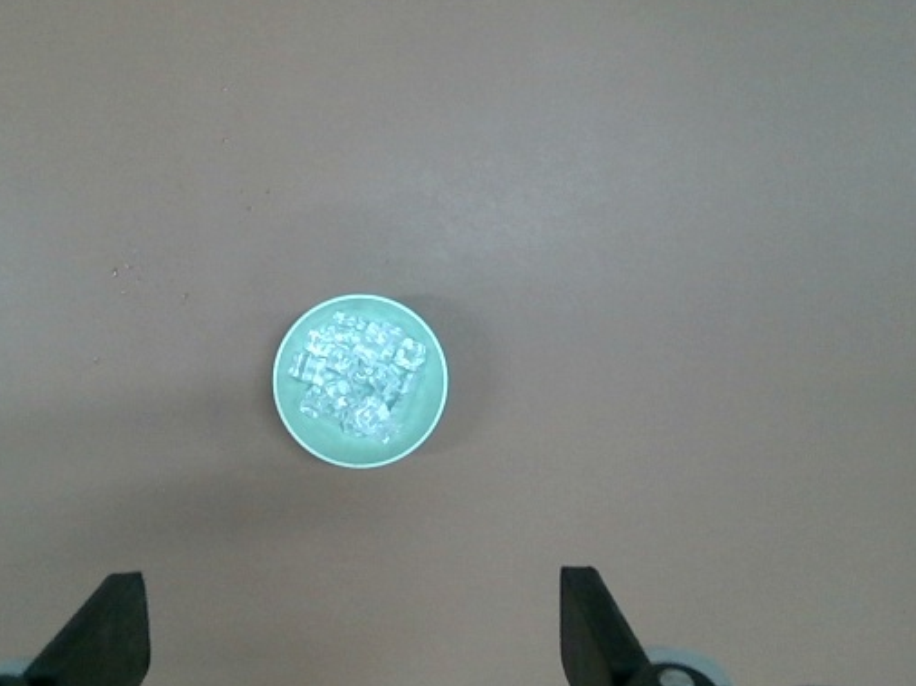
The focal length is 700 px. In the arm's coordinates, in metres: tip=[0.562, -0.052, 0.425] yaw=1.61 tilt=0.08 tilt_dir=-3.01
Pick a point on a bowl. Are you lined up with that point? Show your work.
Bowl: at (424, 415)
Where the gripper would land: (386, 380)
Offset right in the picture ≈ 0.030 m
Offset up in the picture ≈ -0.027 m
Picture right, in the arm's axes = (cos(yaw), sin(yaw)) = (cos(1.61), sin(1.61)) = (-0.039, 0.999)
Picture up, in the arm's axes = (-sin(yaw), cos(yaw)) = (-0.999, -0.039)
Move = offset right · picture right + offset up · picture up = 0.030 · (-0.039, 0.999) + (-0.027) · (-0.999, -0.039) = (0.026, 0.031) m
Goal = tip + move = (0.562, -0.052) + (0.026, 0.031) = (0.588, -0.021) m
Distance to move = √(0.026² + 0.031²) = 0.040 m
Lined up (within 0.02 m)? 0.040 ≥ 0.02, so no
